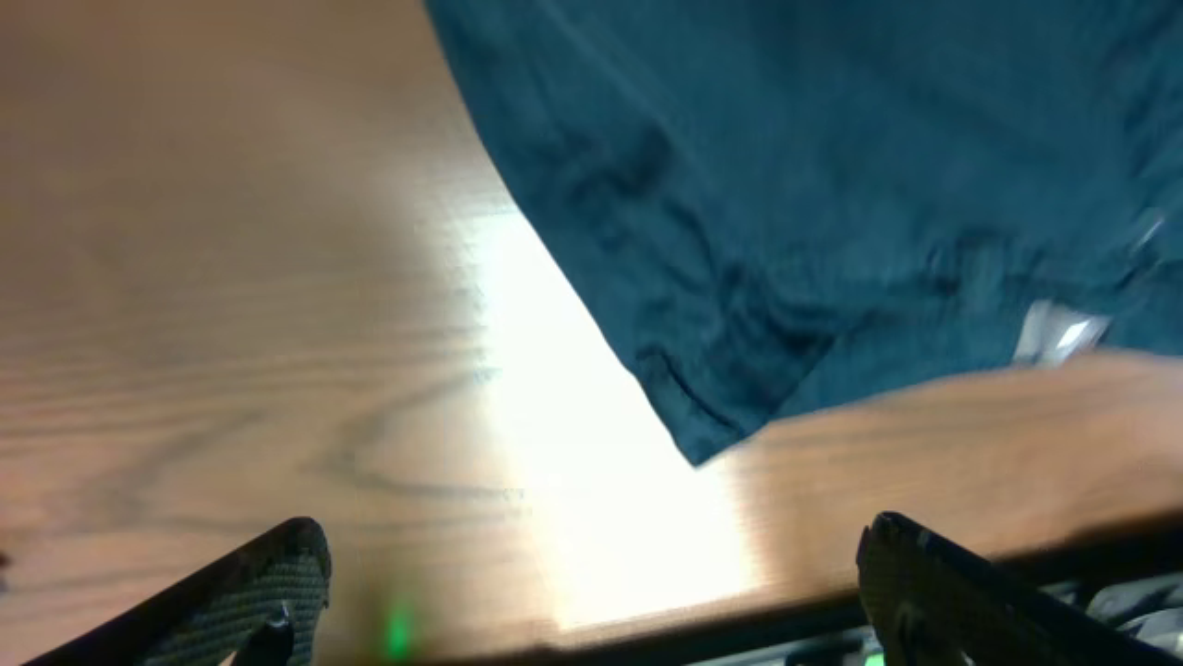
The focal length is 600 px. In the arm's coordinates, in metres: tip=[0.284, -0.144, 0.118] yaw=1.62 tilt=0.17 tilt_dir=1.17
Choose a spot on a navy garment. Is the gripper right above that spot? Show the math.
Navy garment: at (819, 176)
Spot straight below the gripper: (536, 243)
Offset right in the image ~ 0.098 m
Offset up in the image ~ 0.021 m
Image right, in the arm's axes = (cos(yaw), sin(yaw)) = (cos(1.62), sin(1.62)) = (-0.049, 0.999)
Image up, in the arm's axes = (-sin(yaw), cos(yaw)) = (-0.999, -0.049)
Move = offset right * image right + offset up * image up = 0.098 * (-0.049, 0.999) + 0.021 * (-0.999, -0.049) = (-0.026, 0.097) m
Target = tip + move = (0.284, -0.144) + (-0.026, 0.097) = (0.258, -0.047) m
Distance to move = sqrt((-0.026)**2 + 0.097**2) = 0.100 m
Lined up (within 0.02 m)? 0.100 >= 0.02, so no
